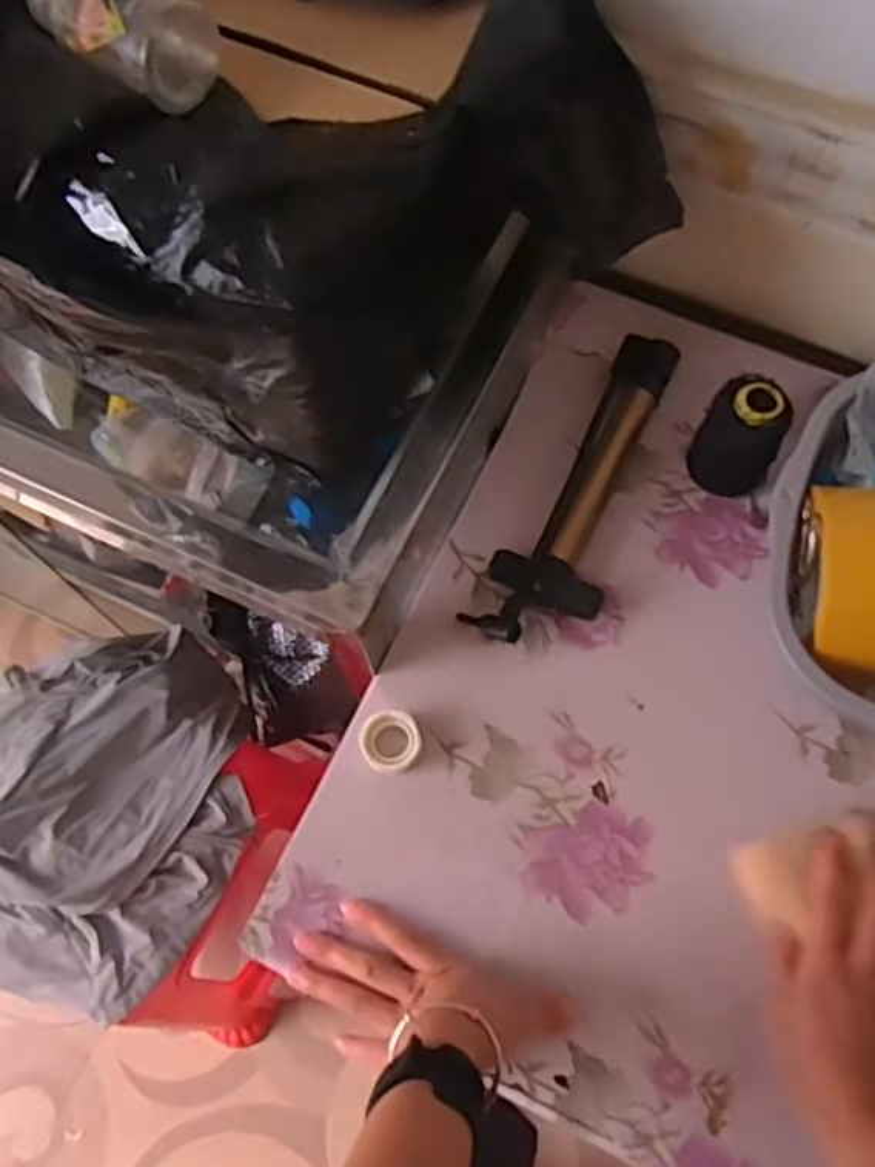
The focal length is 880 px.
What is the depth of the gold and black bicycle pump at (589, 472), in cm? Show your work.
Opposite edges: (673, 344), (494, 640)
Real size ≈ 26.5 cm
Size in the image = √((673 − 494)² + (640 − 344)²) = 346 px
Depth = focal length × real size / size in the image = 880 × 26.5 / 346 = 67.4 cm
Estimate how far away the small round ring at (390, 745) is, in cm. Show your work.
Opposite edges: (358, 741), (423, 741)
Real size ≈ 4.6 cm
Size in the image = 423 − 358 = 65 px
Depth = focal length × real size / size in the image = 880 × 4.6 / 65 = 62.3 cm
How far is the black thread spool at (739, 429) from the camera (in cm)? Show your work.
Opposite edges: (766, 377), (710, 494)
Real size ≈ 9.6 cm
Size in the image = √((766 − 710)² + (494 − 377)²) = 130 px
Depth = focal length × real size / size in the image = 880 × 9.6 / 130 = 65.0 cm
